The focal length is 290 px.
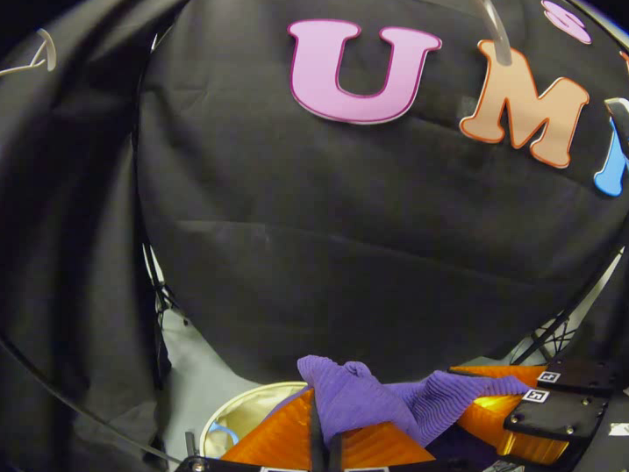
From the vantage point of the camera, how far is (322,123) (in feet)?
1.45

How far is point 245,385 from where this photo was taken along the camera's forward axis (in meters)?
0.67

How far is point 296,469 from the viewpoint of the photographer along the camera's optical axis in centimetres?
5.5

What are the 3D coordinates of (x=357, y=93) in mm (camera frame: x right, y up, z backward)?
(68, 278, -417)

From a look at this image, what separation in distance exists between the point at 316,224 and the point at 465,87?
1.380 ft

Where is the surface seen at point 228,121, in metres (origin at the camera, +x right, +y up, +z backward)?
(-0.150, 0.230, -0.439)

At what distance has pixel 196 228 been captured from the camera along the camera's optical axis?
0.52m

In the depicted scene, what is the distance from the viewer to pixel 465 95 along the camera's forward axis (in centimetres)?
40.6

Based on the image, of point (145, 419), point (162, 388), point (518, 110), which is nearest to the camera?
point (518, 110)

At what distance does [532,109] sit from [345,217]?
0.47 meters

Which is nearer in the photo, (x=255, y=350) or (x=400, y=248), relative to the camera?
(x=400, y=248)

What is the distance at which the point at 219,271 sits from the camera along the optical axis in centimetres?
56.4

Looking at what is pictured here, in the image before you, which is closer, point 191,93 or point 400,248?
point 191,93

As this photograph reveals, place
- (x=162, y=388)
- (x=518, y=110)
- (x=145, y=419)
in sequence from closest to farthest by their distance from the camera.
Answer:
(x=518, y=110) → (x=145, y=419) → (x=162, y=388)

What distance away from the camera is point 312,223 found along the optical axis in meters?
0.52

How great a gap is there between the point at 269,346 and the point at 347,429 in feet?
2.08

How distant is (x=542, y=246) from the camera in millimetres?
510

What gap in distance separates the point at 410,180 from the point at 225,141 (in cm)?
33.9

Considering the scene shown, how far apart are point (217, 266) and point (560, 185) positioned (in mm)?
797

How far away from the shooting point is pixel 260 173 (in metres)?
0.48

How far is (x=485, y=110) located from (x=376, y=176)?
269mm

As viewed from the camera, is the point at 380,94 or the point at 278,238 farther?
the point at 278,238

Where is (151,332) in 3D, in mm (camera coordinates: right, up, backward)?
(-416, -258, -581)
